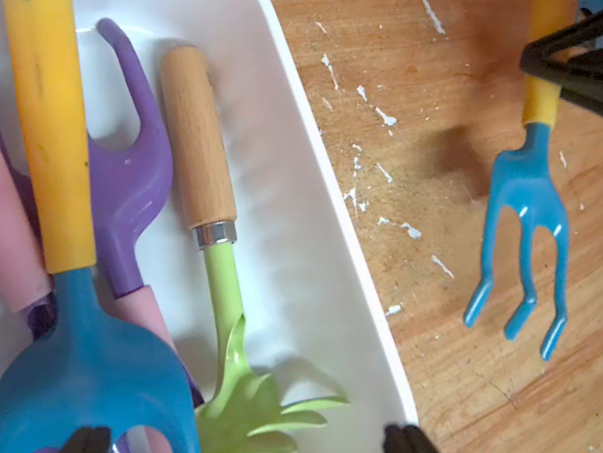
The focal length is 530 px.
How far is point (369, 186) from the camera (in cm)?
30.0
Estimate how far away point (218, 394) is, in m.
0.20
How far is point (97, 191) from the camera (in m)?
0.21
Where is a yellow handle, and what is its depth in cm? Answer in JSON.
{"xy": [37, 2], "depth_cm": 19.3}
